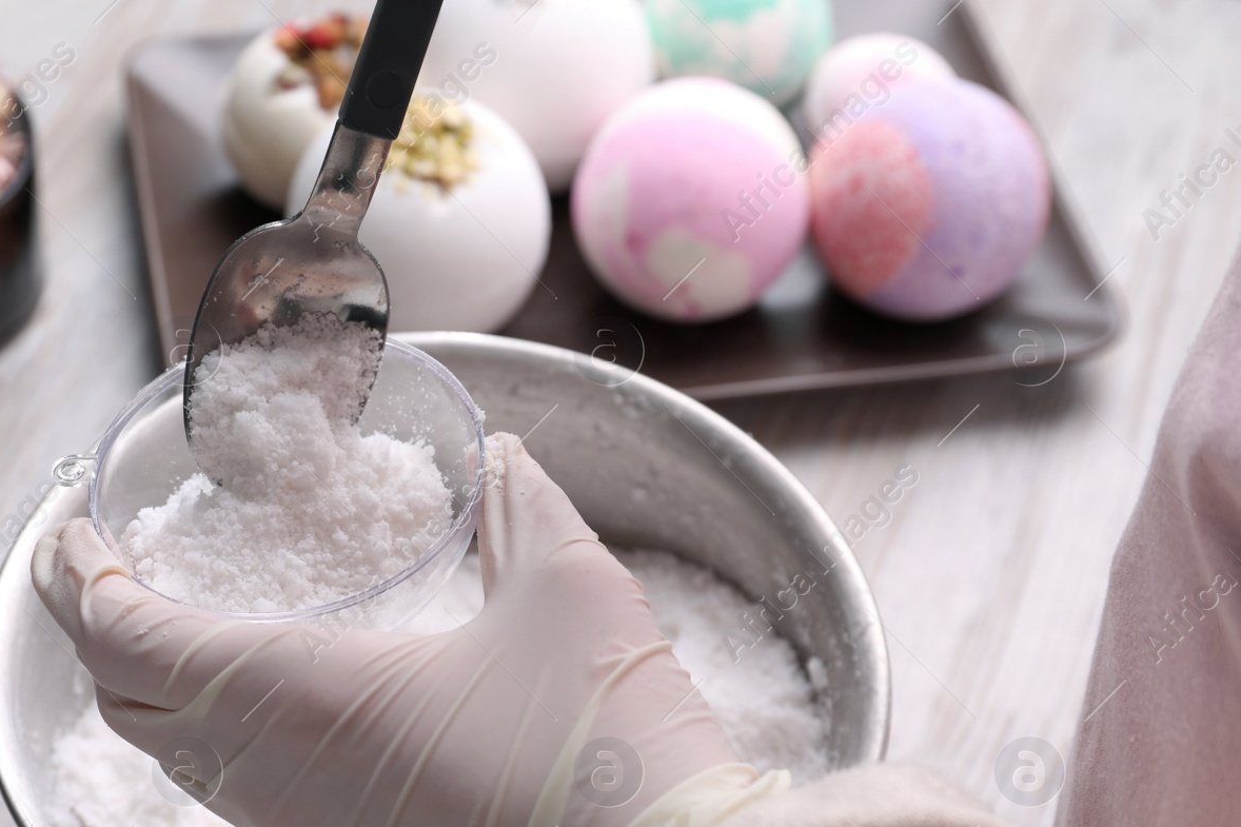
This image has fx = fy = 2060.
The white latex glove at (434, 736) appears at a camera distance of 15 inches.
